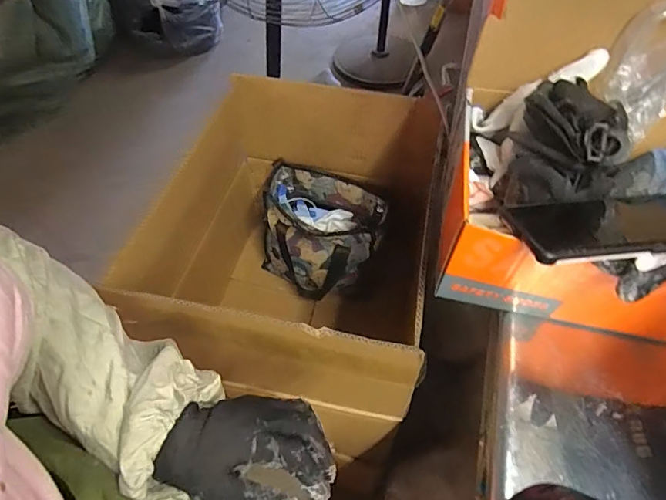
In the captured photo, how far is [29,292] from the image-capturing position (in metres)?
0.31

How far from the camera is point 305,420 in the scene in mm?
370

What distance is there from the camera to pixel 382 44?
2.16 metres

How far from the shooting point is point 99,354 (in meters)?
0.35

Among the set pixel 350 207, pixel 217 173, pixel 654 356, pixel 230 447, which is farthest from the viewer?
pixel 350 207

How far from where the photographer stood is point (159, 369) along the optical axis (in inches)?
14.29

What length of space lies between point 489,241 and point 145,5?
1.94 m

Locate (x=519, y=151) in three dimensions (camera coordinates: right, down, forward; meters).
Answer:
(0.166, -0.087, 0.395)

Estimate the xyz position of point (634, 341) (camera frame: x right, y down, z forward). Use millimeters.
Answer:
(297, 90, 438)

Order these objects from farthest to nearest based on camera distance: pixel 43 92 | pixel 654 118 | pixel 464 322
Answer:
pixel 43 92 > pixel 464 322 > pixel 654 118

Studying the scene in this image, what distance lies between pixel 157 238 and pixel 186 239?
0.205 ft

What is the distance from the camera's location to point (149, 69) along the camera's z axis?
201.9cm

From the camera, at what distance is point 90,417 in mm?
336

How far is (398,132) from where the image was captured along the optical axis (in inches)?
31.91

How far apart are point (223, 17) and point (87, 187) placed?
111.6 cm

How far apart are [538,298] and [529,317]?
0.04 metres

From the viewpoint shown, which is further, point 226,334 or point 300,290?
point 300,290

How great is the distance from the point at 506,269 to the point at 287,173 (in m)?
0.60

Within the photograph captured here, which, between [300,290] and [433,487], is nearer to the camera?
[433,487]

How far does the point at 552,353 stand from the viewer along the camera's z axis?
0.48 m

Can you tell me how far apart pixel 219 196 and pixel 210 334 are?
358 mm

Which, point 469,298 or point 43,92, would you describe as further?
point 43,92

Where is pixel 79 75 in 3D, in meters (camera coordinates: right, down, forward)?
(-0.913, -0.628, 1.598)
